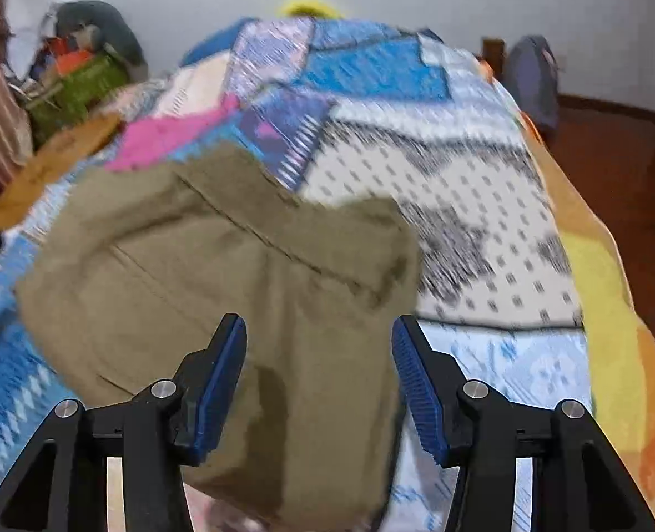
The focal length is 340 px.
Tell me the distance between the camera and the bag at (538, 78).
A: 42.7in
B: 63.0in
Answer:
A
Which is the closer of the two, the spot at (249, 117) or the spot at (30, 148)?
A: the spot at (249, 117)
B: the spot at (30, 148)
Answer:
A
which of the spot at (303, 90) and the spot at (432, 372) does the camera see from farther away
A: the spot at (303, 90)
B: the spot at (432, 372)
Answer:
A
